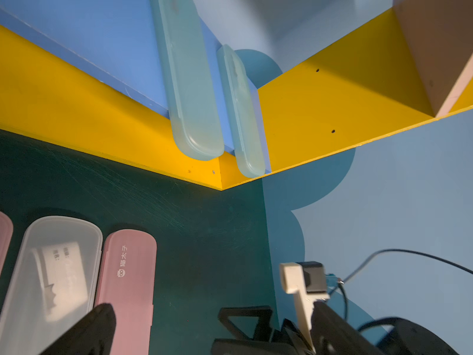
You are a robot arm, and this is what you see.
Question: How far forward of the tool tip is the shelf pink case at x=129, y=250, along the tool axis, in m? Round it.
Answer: Roughly 0.15 m

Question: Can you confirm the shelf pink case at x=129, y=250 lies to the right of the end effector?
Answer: No

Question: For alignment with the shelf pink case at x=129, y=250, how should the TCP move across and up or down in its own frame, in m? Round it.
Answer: Left by 0.12 m; down by 0.11 m

